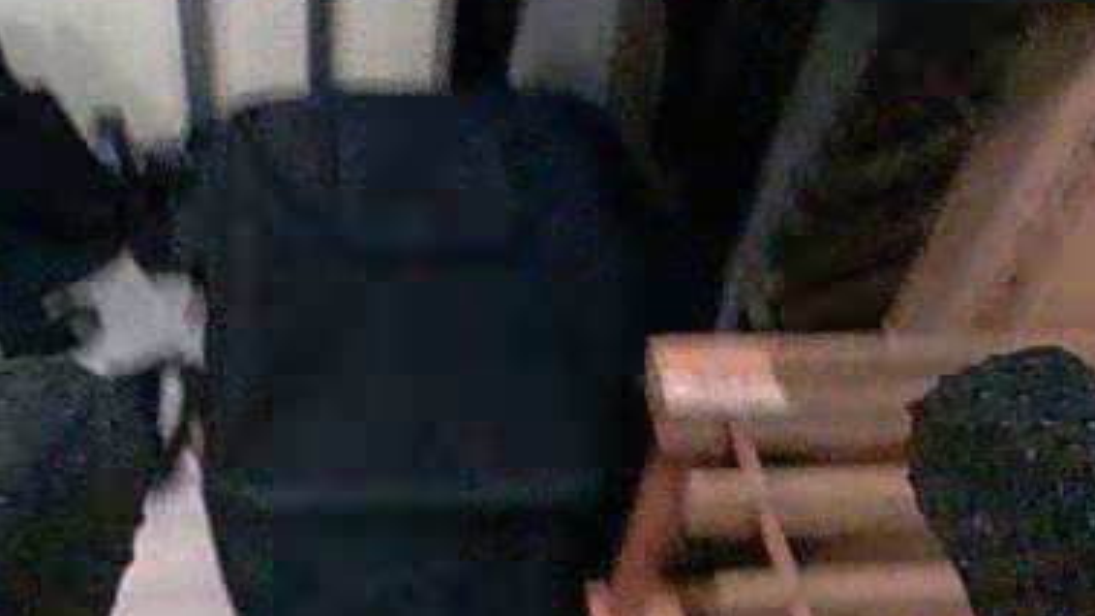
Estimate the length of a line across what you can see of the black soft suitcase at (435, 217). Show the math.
Actual span: about 34.3 cm
Edges: (186, 234), (650, 203)
Apparent span = sqrt((650 - 186)^2 + (234 - 203)^2) = 465 px
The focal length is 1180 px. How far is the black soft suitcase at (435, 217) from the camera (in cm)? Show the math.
Depth = focal length * actual span / apparent span = 1180 * 34.3 / 465 = 87.0 cm
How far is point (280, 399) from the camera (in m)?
0.71
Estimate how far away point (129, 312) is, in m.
1.01
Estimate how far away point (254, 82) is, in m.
1.12
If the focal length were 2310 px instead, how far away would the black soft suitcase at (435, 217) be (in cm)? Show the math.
Depth = focal length * actual span / apparent span = 2310 * 34.3 / 465 = 170.4 cm
